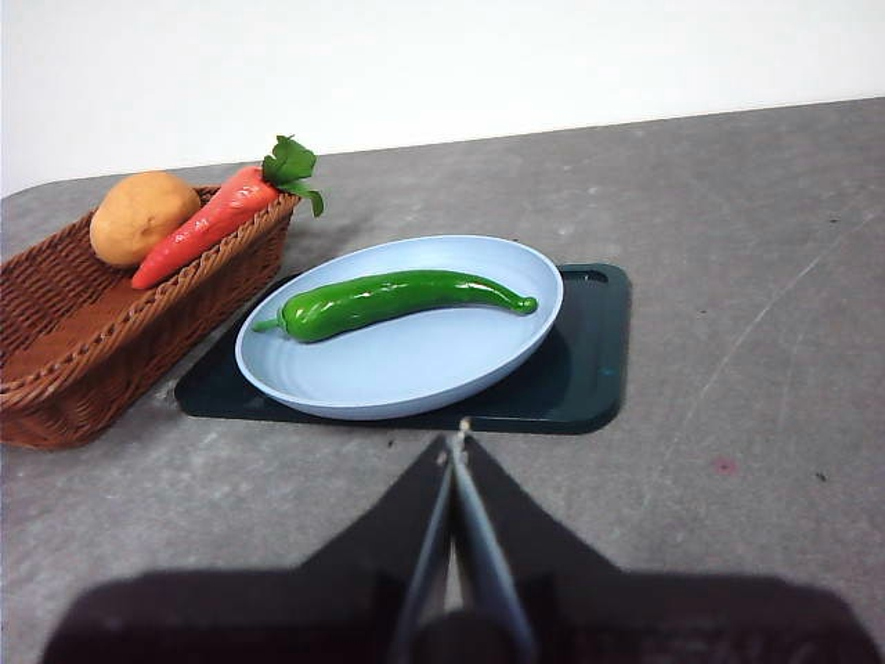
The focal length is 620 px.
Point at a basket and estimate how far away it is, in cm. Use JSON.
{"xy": [80, 311], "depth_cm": 49.5}
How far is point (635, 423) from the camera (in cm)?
30.2
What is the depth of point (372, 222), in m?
0.580
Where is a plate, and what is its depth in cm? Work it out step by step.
Location: (416, 363)
Endpoints: (240, 369), (562, 288)
Size in pixels = √((562 − 240)² + (369 − 288)²) = 332 px
Actual size ≈ 18.8 cm
Depth = focal length × actual size / size in pixels = 620 × 18.8 / 332 = 35.1 cm
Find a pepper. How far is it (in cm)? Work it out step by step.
Location: (324, 311)
Endpoints: (277, 316), (503, 287)
Size in pixels = √((503 − 277)² + (316 − 287)²) = 228 px
Actual size ≈ 14.3 cm
Depth = focal length × actual size / size in pixels = 620 × 14.3 / 228 = 38.9 cm
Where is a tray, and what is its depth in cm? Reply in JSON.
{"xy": [567, 390], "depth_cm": 32.4}
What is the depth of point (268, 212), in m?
0.463
